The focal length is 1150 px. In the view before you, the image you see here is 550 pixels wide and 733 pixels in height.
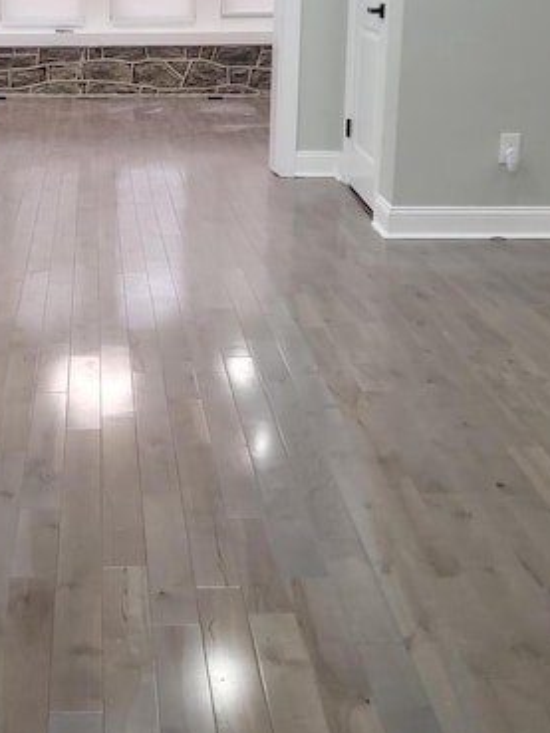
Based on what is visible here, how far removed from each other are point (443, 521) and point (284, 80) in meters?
3.98

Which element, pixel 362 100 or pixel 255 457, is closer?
pixel 255 457

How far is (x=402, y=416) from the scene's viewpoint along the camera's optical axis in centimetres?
332

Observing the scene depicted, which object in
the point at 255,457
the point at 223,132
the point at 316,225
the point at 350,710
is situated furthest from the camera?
the point at 223,132

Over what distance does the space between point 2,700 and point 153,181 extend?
458cm

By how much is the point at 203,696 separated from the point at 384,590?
0.52 metres

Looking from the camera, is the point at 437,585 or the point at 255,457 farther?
the point at 255,457

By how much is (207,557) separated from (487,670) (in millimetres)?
627

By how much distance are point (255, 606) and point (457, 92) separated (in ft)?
10.9

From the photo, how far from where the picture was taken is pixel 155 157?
704 cm

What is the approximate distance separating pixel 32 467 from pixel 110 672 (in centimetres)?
85

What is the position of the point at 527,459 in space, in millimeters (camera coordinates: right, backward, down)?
(637, -3098, 230)

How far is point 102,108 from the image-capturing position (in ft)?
30.1

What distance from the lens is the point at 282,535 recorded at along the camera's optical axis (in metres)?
2.65

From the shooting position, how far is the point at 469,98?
512 centimetres

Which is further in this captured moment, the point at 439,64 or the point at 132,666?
the point at 439,64

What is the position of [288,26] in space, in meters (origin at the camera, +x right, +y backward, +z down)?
(0.08, -6.12, -1.83)

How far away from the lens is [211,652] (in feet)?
7.26

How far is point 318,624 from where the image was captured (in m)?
2.33

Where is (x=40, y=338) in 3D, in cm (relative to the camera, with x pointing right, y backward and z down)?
(-78, -377, -9)

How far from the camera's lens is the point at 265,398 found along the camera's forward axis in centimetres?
338

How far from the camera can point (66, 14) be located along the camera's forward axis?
32.1ft

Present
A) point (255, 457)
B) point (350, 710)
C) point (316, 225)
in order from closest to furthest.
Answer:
point (350, 710)
point (255, 457)
point (316, 225)
